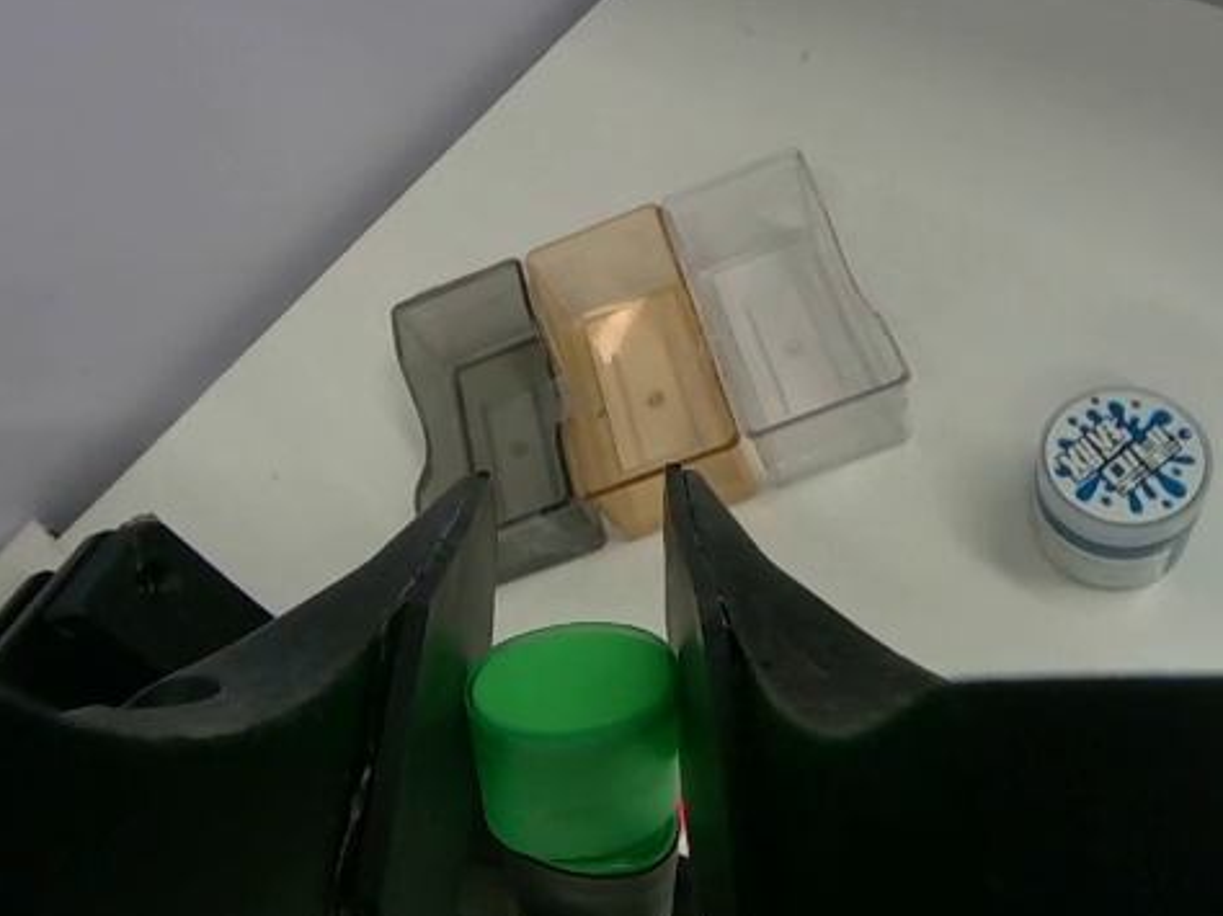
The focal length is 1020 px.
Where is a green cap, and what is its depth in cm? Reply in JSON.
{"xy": [574, 716], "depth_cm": 11.0}
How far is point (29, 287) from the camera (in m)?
0.593
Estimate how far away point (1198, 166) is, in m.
0.542
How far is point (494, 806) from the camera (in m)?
0.118
